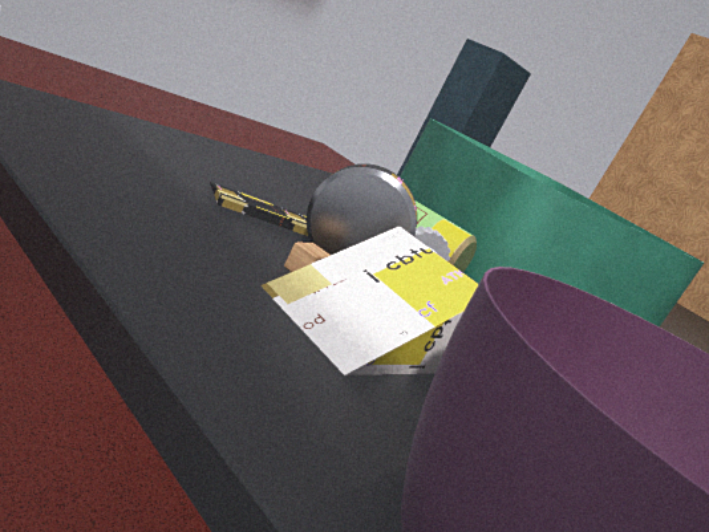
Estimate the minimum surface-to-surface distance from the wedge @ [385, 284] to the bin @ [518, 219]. Around 21 cm.
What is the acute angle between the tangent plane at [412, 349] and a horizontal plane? Around 90°.
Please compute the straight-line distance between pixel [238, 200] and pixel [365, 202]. Around 11 cm.
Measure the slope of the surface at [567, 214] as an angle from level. Around 90°.
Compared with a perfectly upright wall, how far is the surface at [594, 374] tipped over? Around 6°.
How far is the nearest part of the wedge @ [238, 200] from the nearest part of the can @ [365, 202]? Around 2 cm.
